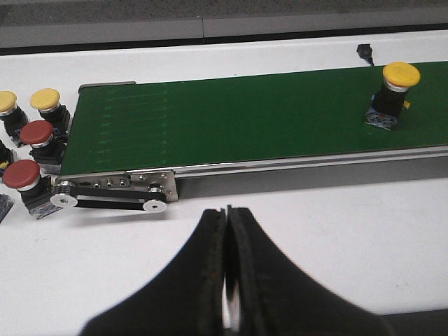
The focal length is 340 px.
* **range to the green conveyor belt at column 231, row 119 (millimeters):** 434
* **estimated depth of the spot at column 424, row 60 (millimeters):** 605
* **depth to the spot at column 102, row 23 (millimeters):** 603
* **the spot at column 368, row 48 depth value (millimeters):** 613
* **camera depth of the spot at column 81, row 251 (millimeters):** 403
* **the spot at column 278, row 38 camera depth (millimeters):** 656
